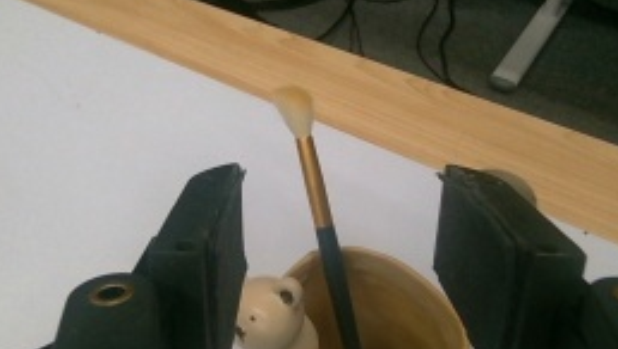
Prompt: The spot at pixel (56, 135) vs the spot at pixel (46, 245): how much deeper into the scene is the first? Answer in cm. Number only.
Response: 5.9

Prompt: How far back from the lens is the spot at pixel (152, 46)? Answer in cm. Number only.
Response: 45.8

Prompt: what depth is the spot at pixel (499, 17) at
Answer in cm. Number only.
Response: 158.3

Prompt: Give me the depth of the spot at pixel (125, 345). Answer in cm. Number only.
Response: 6.0

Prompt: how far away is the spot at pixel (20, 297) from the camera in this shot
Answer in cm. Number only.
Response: 28.4

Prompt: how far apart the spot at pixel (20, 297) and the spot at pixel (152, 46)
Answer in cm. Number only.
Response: 25.3

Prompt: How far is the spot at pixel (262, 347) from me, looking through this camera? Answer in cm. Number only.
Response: 16.9

